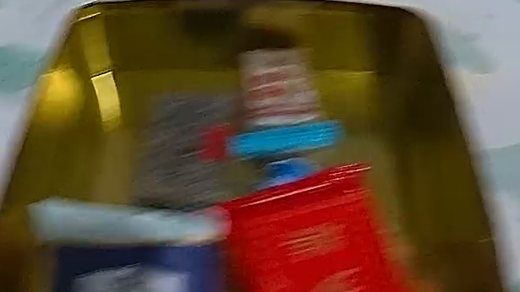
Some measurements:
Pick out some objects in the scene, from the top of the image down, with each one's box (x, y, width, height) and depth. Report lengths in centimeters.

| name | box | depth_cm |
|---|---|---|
| gray snack packet | [133, 92, 104, 117] | 20.4 |
| small blue wrapped candy | [260, 157, 57, 31] | 20.5 |

